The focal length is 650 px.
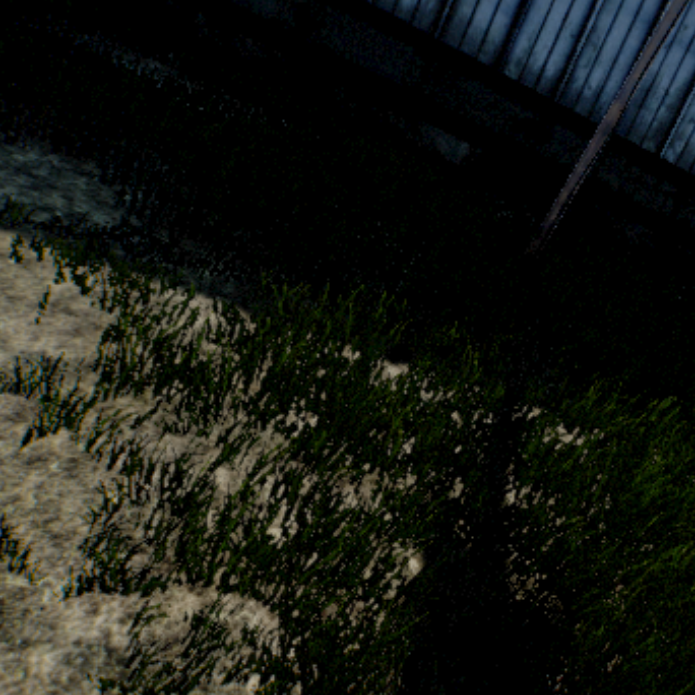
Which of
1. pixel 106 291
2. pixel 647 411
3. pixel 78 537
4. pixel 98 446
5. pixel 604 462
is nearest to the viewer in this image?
pixel 78 537

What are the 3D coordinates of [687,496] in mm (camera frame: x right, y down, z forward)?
(3352, 1479, 5911)

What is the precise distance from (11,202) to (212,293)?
66.8 inches

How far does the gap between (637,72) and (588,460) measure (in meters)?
5.91

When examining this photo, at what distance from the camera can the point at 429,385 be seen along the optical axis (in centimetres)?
623

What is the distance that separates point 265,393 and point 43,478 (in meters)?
1.60

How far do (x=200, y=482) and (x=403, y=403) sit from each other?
235cm

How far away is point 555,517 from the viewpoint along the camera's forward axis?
5.17 metres

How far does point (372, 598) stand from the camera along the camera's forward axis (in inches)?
164

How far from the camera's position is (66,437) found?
4423 millimetres

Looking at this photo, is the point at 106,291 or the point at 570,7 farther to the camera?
the point at 570,7

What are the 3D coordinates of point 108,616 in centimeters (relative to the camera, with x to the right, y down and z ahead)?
(-117, 138, 356)

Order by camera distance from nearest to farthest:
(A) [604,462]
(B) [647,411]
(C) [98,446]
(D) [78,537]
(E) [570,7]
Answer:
(D) [78,537]
(C) [98,446]
(A) [604,462]
(B) [647,411]
(E) [570,7]

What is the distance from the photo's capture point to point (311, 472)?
473 cm

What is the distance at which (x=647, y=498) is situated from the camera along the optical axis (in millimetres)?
5664

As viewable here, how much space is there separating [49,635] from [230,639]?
2.80 feet

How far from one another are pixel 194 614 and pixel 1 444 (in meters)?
1.59

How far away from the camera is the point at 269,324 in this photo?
220 inches

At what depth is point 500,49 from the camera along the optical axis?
13240mm

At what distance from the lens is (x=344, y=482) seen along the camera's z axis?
4.95 metres

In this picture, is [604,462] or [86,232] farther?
[86,232]

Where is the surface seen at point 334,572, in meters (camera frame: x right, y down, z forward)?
(-0.05, 1.39, 4.06)

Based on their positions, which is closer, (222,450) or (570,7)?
(222,450)
